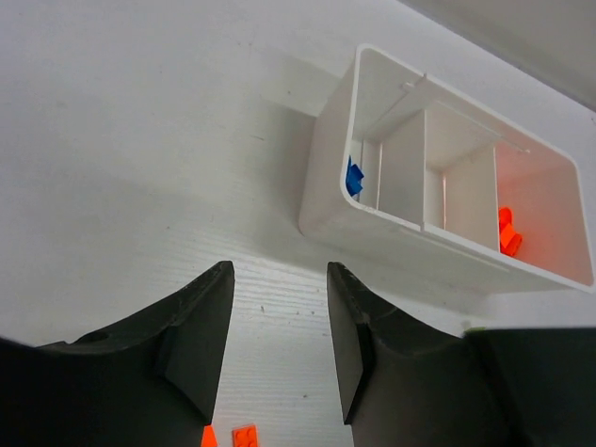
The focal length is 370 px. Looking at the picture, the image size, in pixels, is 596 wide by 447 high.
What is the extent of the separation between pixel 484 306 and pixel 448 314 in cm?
5.5

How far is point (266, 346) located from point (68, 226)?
16.1 cm

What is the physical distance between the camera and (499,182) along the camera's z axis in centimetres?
41.0

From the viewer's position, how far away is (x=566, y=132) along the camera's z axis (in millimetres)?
579

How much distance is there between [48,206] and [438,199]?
0.352m

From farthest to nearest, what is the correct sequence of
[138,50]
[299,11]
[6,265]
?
1. [299,11]
2. [138,50]
3. [6,265]

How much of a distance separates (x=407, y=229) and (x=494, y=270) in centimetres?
10.7

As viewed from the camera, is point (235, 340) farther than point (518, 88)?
No

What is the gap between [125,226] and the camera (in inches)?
10.20

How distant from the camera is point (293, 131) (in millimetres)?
347

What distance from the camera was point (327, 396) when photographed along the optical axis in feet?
0.932

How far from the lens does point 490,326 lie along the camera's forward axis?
1.252 feet

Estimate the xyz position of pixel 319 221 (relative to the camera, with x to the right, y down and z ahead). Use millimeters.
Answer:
(16, -1, 278)

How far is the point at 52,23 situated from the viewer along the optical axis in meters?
0.280

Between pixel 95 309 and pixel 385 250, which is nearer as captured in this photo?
pixel 95 309

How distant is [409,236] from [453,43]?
0.384 metres

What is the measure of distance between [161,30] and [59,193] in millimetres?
168

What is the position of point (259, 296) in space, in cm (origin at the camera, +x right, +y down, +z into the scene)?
(-3.0, 5.7, 28.5)

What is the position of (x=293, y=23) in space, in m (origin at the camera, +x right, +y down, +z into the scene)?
(-0.005, -0.211, 0.389)

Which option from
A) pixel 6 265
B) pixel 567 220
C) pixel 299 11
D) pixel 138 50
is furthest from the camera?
pixel 299 11

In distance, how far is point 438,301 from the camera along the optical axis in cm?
36.0

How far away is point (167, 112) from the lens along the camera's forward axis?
0.298 meters

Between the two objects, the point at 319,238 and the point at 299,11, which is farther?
the point at 299,11
